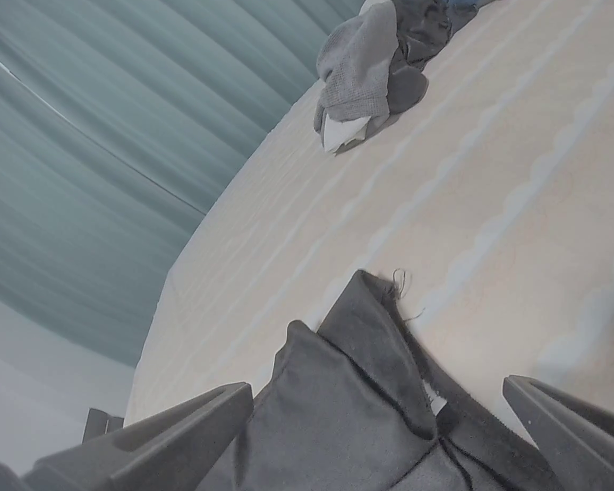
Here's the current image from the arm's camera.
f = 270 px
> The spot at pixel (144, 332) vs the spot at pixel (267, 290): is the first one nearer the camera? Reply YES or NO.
NO
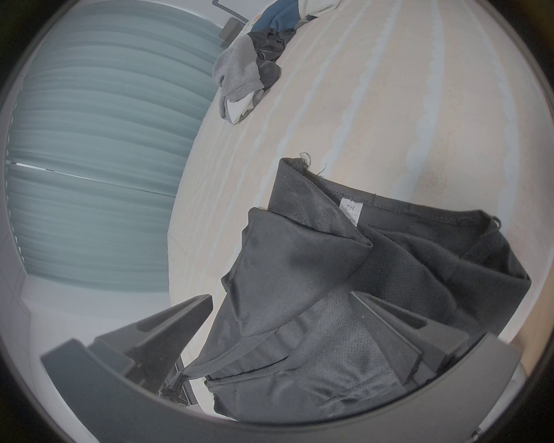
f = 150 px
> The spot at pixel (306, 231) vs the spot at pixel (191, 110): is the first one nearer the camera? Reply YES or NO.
YES
